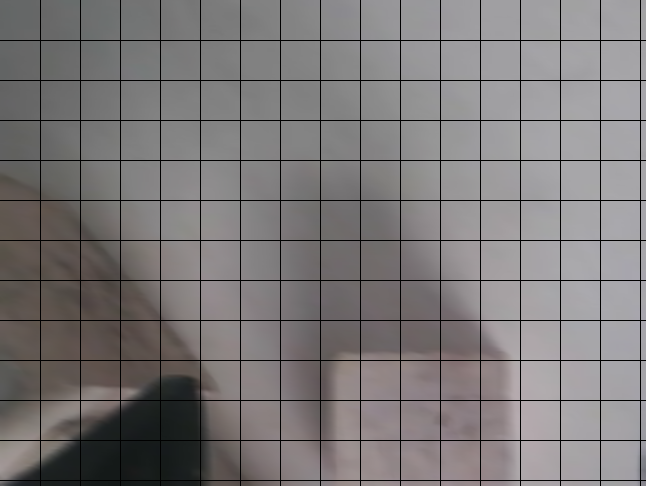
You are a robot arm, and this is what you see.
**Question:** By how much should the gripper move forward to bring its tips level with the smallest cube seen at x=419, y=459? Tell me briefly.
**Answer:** Estimated 1.9 centimetres.

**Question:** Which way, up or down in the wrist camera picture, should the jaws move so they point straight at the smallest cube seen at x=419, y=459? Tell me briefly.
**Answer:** Down, in the image.

